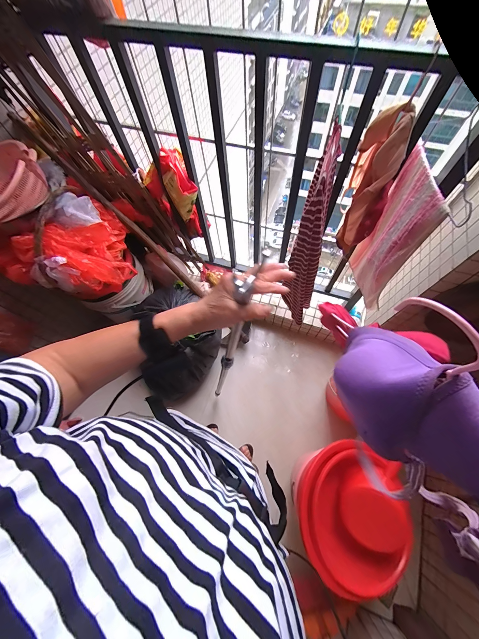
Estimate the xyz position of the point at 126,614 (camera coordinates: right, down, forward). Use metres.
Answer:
(-0.059, 0.153, 0.123)

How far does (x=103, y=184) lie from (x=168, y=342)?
2.966 feet

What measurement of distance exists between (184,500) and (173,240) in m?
1.25

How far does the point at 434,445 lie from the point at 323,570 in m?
0.71

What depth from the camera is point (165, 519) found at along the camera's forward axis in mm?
180

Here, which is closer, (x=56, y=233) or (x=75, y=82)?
(x=56, y=233)

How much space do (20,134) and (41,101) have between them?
0.13 meters

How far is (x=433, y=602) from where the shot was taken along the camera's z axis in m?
0.87

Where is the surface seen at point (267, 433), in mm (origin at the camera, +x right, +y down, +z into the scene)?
(137, 562, 1171)

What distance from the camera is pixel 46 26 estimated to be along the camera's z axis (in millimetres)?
582

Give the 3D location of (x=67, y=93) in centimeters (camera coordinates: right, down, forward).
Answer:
(-50.5, -66.1, 69.7)

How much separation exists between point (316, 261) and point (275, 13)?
0.54m

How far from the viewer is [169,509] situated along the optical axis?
187 millimetres

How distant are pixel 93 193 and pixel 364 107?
0.93 m

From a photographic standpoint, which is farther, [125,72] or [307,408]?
[307,408]

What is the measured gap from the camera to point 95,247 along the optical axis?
84.6 cm

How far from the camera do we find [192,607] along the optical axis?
0.454ft

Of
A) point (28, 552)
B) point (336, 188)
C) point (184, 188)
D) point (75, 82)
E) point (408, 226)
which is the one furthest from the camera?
point (75, 82)

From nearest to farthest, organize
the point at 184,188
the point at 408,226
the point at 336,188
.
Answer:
the point at 408,226 < the point at 336,188 < the point at 184,188

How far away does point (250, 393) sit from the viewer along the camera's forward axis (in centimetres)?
126.5

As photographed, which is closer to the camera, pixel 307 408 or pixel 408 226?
pixel 408 226

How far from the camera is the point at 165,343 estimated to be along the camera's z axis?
0.33 meters

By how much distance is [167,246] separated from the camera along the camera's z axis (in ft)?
4.32
